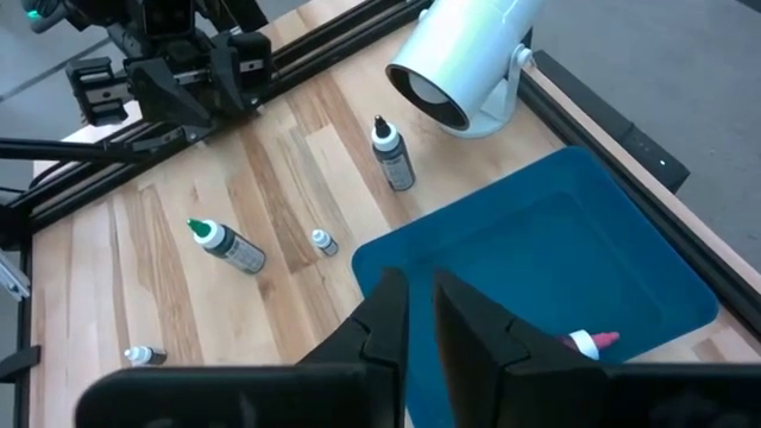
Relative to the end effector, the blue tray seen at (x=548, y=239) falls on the right.
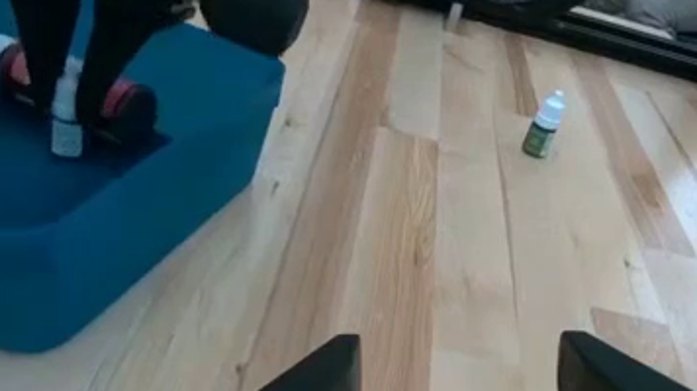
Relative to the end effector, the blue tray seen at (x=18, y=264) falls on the left.
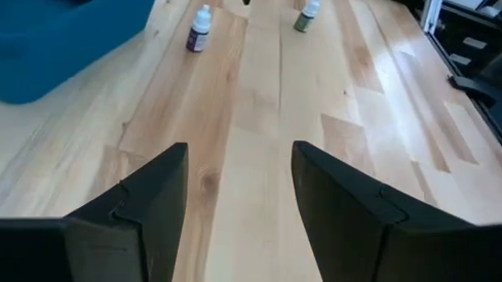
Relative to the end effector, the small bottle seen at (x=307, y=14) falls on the right.
